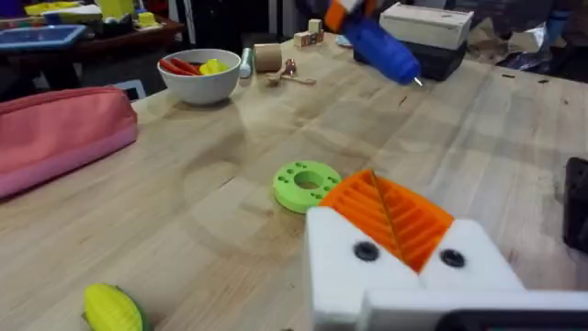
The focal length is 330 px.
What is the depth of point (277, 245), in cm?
36.9
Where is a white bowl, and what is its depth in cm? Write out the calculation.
Location: (200, 90)
Edges: (162, 76), (238, 76)
Span in pixels = 238 - 162 = 76 px
Real span ≈ 13.6 cm
Distance from the camera = focal length * real span / span in pixels = 330 * 13.6 / 76 = 59.1 cm
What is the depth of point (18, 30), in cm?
127.9
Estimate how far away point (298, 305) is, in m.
0.312
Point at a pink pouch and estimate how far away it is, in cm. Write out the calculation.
Location: (66, 127)
Edges: (43, 93), (73, 168)
Span in pixels = sqrt((73 - 43)^2 + (168 - 93)^2) = 81 px
Real span ≈ 10.9 cm
Distance from the camera = focal length * real span / span in pixels = 330 * 10.9 / 81 = 44.4 cm
